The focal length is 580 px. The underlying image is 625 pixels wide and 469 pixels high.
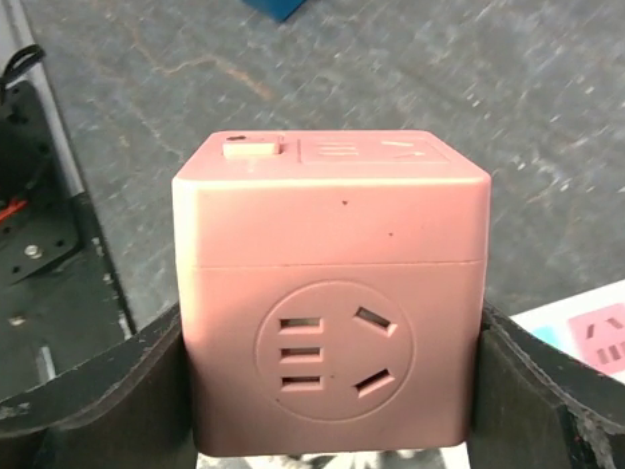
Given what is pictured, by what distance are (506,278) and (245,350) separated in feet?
0.917

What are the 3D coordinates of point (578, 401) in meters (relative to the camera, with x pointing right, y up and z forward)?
(0.037, -0.023, 0.077)

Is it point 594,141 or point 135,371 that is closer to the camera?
point 135,371

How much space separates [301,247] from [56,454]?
0.053 metres

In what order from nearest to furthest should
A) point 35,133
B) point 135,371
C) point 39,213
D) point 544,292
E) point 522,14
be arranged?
point 135,371 → point 544,292 → point 522,14 → point 39,213 → point 35,133

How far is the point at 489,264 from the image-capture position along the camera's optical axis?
363 millimetres

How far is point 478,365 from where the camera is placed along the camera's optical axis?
0.117 meters

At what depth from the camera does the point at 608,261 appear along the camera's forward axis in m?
0.343

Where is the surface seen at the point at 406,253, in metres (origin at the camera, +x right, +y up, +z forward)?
(0.018, -0.004, 0.107)

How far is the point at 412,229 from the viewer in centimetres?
10.6

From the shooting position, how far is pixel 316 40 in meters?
0.479

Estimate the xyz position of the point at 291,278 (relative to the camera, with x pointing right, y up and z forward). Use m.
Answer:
(-0.004, -0.008, 0.108)

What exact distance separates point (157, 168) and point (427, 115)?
0.714ft

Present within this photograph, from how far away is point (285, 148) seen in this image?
129 mm

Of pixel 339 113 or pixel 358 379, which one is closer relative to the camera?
pixel 358 379

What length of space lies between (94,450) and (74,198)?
0.442m

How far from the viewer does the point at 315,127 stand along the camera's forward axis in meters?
0.444

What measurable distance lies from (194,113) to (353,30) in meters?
0.147

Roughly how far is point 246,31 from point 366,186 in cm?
44.0

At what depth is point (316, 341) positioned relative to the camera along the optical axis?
0.111m

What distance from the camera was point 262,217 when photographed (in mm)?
104

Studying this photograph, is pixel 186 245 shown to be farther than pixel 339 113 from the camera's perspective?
No

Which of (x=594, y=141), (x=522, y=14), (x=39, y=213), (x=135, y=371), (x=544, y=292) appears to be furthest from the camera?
(x=39, y=213)
